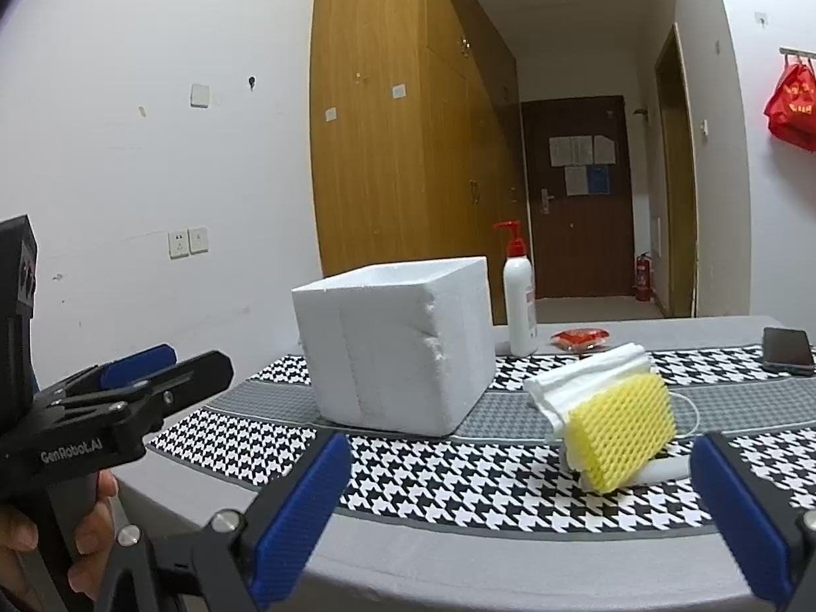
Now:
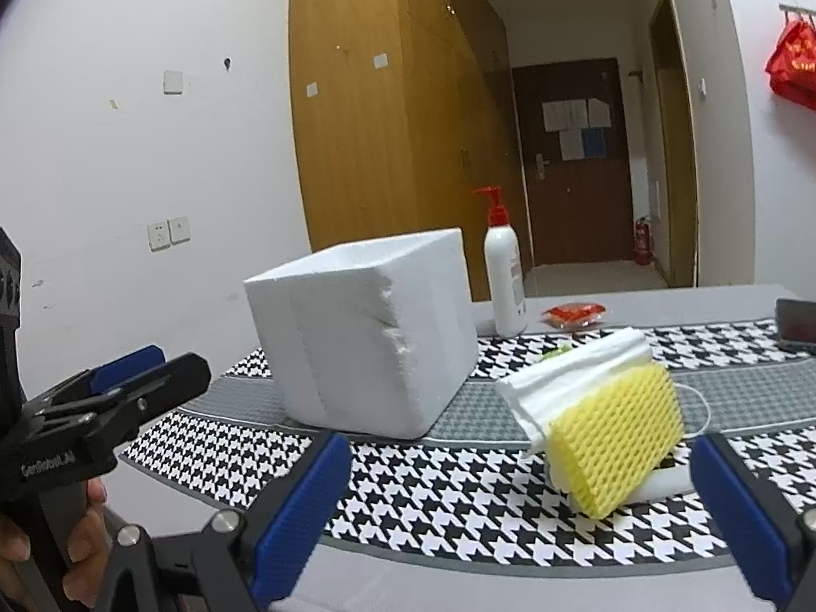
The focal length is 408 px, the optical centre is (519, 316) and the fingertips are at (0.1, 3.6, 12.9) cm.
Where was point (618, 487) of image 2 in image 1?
[622, 468]
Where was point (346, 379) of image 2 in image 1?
[386, 382]
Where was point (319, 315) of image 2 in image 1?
[366, 324]
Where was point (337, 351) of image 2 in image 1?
[379, 357]
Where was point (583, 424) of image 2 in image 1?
[595, 414]
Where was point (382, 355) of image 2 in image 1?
[422, 361]
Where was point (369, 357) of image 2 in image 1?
[410, 363]
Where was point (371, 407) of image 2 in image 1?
[406, 407]
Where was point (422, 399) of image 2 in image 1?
[451, 402]
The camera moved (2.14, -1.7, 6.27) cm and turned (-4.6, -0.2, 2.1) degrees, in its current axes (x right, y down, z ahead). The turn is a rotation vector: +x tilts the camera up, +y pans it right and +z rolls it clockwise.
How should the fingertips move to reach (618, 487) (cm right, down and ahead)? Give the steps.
Match in image 1: (622, 468)
Lens distortion: significant, but it mostly cancels in the depth
Corrected for the turn = (622, 468) rotated by (4.6, 0.2, -2.1) degrees = (626, 428)
Shift in y = 428 - 487 = -59 px
Pixels from centre = 428 - 316 = 112 px
Depth = (focal length * move down - pixels from centre * move ahead) / shift = (408 * (-1.7) - 112 * 6.27) / (-59) = (-693.6 - 702.24) / (-59) = -1395.84 / (-59) = 23.7 cm
Right of the camera ~ 6.2 cm
Down from the camera ~ 10.9 cm
Offset = (right, down, depth) - fingertips = (6.2, 10.9, 23.7) - (0.1, 3.6, 12.9) = (6.1, 7.3, 10.8) cm
Between the fingers? no
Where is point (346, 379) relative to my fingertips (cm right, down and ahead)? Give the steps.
Match in image 1: (386, 382)
Lens distortion: too large to triangulate
Depth by eye ~ 33.9 cm
Right of the camera ~ -15.5 cm
Down from the camera ~ 5.7 cm
Offset = (right, down, depth) - fingertips = (-15.5, 5.7, 33.9) - (0.1, 3.6, 12.9) = (-15.6, 2.1, 21.0) cm
Between the fingers? no
